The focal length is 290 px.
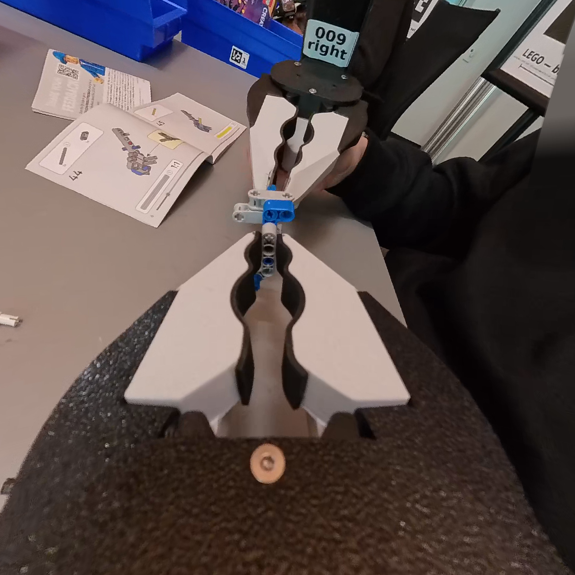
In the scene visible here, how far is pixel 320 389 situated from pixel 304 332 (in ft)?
0.056

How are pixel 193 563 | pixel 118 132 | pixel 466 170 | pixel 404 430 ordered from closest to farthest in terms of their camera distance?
1. pixel 193 563
2. pixel 404 430
3. pixel 118 132
4. pixel 466 170

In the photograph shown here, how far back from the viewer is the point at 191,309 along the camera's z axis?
0.289 feet

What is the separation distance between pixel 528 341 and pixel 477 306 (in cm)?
4.3

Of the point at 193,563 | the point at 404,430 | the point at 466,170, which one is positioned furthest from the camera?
the point at 466,170

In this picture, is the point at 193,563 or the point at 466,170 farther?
the point at 466,170

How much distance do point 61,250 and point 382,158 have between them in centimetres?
32.2

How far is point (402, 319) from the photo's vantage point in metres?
0.274

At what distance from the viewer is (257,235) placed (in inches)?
4.92

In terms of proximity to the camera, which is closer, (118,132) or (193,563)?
(193,563)

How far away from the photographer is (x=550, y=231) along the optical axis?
0.801 ft

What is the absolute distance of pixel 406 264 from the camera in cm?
34.9

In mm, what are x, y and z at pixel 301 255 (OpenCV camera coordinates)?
(5, -14, 116)

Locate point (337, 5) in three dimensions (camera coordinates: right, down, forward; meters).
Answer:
(0.034, -0.195, 0.185)

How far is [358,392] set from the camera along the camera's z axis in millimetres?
69

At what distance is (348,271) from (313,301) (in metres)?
0.200

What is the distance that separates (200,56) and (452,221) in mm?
534

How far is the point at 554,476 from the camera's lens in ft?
0.666

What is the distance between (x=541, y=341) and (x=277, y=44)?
0.688 meters

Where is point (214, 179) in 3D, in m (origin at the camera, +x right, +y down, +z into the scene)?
(-0.077, -0.114, 0.286)

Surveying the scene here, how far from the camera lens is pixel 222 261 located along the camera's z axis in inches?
4.39

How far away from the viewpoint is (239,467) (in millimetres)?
51
